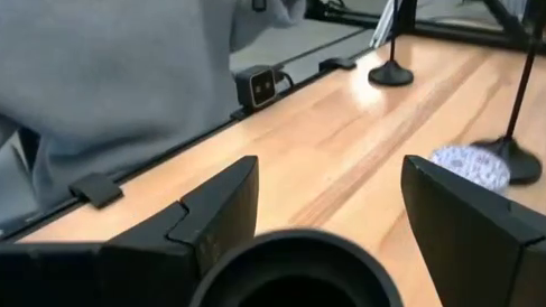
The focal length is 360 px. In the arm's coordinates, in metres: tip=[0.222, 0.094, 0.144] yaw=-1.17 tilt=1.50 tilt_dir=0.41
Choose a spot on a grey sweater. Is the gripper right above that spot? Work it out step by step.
Grey sweater: pixel (102, 38)
Going straight down, the gripper lands: below the image
Offset right in the image ≈ -0.248 m
Offset up in the image ≈ 0.342 m
Image right, in the arm's axes = (cos(yaw), sin(yaw)) = (cos(-1.17), sin(-1.17)) = (0.390, -0.921)
Image up, in the arm's axes = (-sin(yaw), cos(yaw)) = (0.921, 0.390)
Move = offset right × image right + offset up × image up = -0.248 × (0.390, -0.921) + 0.342 × (0.921, 0.390) = (0.218, 0.362) m
New position = tip + move = (0.222, 0.094) + (0.218, 0.362) = (0.440, 0.456) m
Distance to move = √(0.218² + 0.362²) = 0.423 m
Lined up (within 0.02 m)? 0.423 ≥ 0.02, so no
